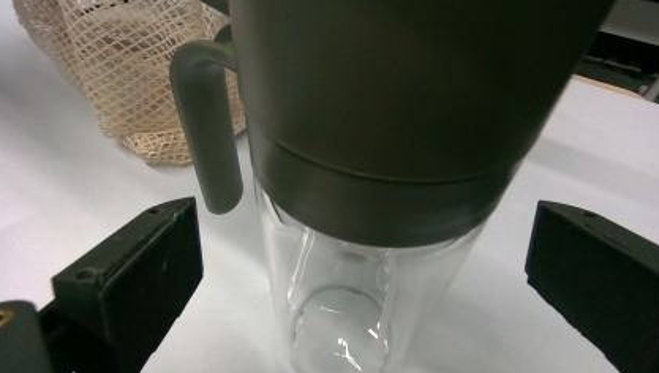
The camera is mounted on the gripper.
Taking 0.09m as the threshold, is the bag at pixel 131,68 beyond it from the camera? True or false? True
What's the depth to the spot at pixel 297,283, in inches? 7.2in
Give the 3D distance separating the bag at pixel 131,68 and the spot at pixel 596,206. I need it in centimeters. 32.6cm
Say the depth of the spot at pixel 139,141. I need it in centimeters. 22.7cm
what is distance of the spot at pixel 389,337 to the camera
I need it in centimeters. 16.7cm
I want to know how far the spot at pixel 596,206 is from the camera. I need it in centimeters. 23.8cm
